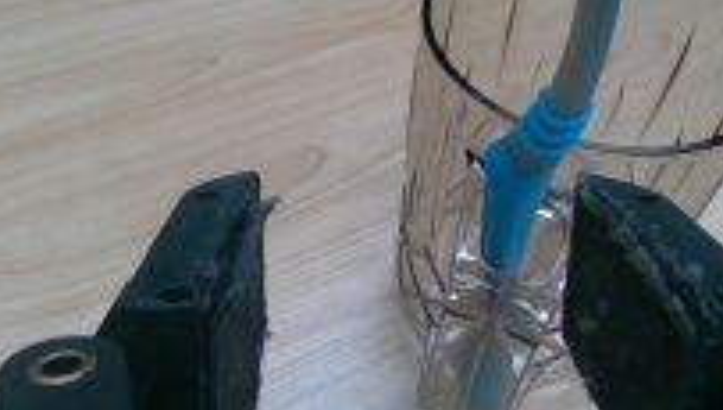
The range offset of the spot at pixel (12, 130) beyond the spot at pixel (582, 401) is 2.0 inches.
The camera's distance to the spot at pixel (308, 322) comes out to 9.2 inches.
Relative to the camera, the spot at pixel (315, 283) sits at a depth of 9.5 inches.
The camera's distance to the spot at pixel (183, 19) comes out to 12.7 inches.
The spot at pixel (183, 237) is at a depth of 3.4 inches.
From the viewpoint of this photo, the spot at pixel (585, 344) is 3.9 inches away.
